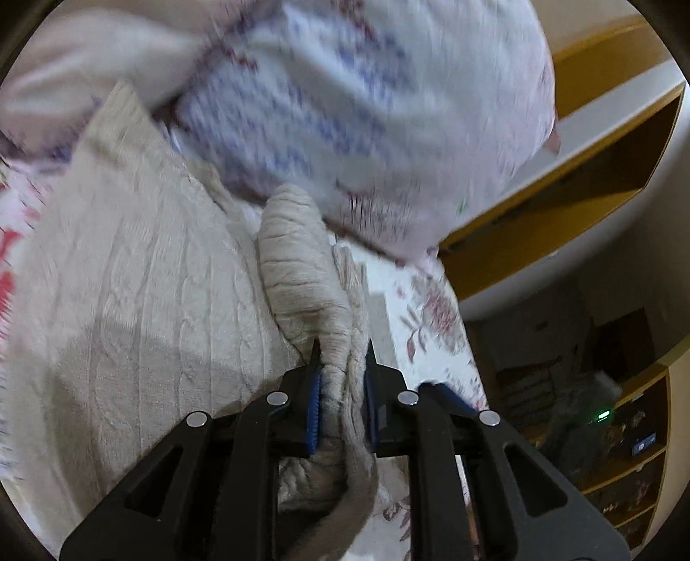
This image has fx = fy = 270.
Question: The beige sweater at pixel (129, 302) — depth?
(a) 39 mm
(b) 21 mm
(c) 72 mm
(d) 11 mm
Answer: (c) 72 mm

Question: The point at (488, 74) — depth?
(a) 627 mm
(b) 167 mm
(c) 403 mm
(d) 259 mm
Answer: (b) 167 mm

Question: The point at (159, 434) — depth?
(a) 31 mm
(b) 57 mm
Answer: (b) 57 mm

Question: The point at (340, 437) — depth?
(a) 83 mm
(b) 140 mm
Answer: (a) 83 mm

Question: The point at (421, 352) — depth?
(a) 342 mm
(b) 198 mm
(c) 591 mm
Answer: (a) 342 mm

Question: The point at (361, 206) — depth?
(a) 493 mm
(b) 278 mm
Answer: (b) 278 mm

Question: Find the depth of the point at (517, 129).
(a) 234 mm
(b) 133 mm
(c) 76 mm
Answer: (a) 234 mm

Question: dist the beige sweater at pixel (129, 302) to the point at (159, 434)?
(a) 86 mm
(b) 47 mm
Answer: (b) 47 mm

